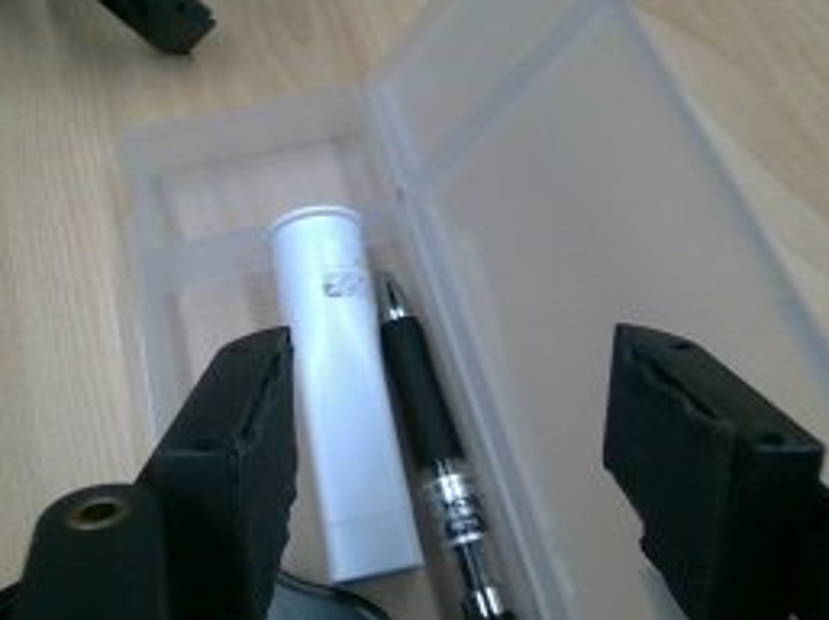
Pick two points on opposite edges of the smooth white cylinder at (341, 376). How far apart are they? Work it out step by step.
Physical size ~ 8.8 cm
Edge pixels: (310, 207), (377, 572)
Apparent size = sqrt((377 - 310)**2 + (572 - 207)**2) = 371 px
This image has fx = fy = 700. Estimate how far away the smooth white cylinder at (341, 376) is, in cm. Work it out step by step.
Depth = focal length * physical size / apparent size = 700 * 8.8 / 371 = 16.6 cm
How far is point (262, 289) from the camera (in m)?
0.192
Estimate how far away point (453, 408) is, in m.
0.177
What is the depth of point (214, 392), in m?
0.084
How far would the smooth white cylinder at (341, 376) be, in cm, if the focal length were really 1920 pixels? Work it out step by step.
Depth = focal length * physical size / apparent size = 1920 * 8.8 / 371 = 45.5 cm
